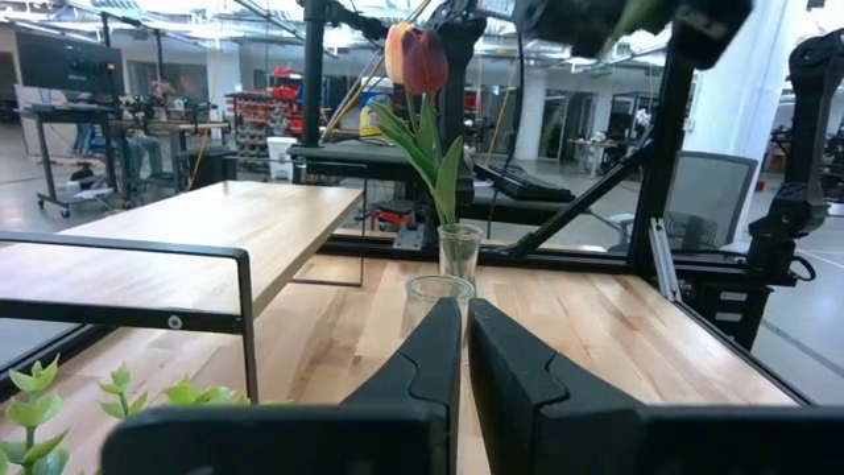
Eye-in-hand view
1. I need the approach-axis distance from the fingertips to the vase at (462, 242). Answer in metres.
0.329
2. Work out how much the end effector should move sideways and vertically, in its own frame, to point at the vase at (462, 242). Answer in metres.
right by 0.027, down by 0.099
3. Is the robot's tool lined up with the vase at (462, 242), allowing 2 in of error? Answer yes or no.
No
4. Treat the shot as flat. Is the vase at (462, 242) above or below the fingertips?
Above
